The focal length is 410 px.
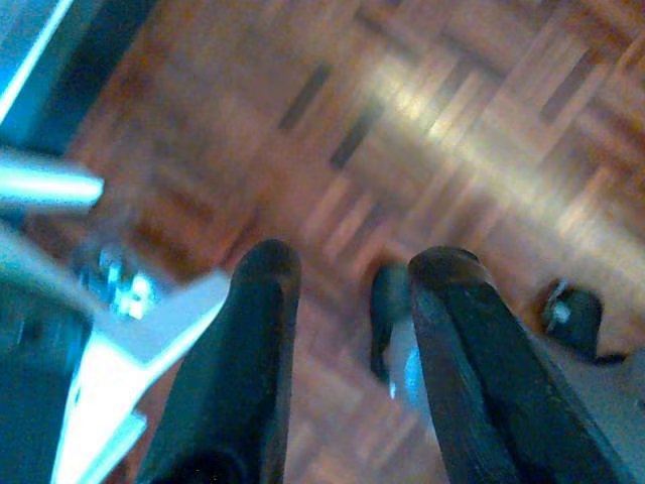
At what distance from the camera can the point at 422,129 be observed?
63.6cm

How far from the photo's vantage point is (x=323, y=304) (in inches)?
25.83

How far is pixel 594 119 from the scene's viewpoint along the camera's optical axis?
24.81 inches

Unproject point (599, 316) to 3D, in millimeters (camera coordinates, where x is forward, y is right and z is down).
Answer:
(628, 419, 116)

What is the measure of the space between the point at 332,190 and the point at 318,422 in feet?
1.24

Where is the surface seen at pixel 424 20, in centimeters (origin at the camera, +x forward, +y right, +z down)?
(62.6, 15.0, -33.8)

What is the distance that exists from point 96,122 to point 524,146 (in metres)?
0.67

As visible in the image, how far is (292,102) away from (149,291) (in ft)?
1.19

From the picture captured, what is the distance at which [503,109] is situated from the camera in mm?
631

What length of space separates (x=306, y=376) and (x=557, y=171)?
51.0 centimetres

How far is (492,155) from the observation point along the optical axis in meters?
0.64

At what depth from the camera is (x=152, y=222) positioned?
0.66 metres

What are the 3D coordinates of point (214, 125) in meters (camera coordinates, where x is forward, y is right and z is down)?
(0.647, -0.179, -0.182)

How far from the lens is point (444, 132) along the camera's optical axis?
63.6cm

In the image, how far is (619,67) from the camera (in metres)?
0.63

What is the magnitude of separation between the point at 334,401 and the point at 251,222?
1.045 feet

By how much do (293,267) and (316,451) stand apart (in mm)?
668

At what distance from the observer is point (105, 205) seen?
65.7cm
